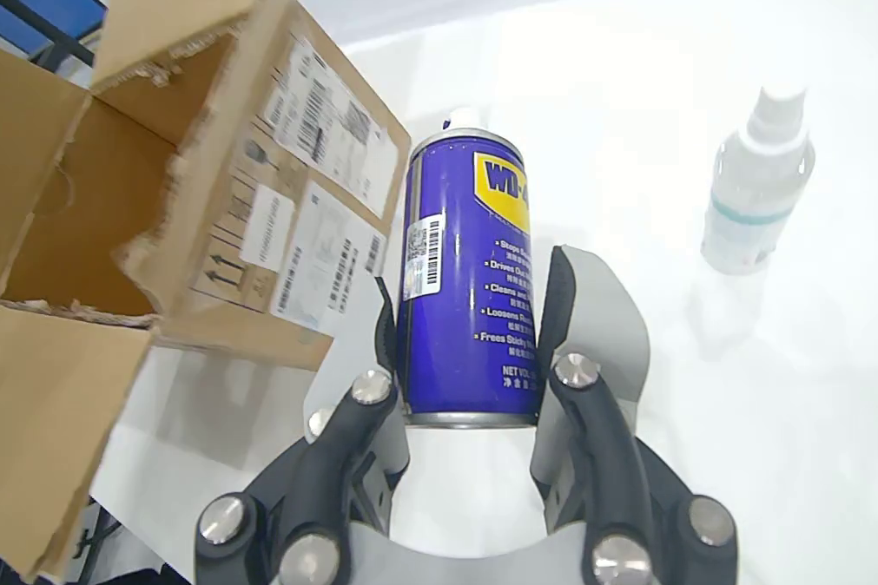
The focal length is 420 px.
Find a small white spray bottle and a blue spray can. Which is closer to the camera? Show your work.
Small white spray bottle: at (762, 167), depth ≈ 17.4 cm
Blue spray can: at (465, 301), depth ≈ 10.4 cm
Depths: 10.4 < 17.4
Closer to the camera: blue spray can
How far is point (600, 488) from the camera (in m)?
0.07
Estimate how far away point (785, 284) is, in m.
0.25
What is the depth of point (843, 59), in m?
0.28
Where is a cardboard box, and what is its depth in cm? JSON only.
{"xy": [87, 187], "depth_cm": 41.1}
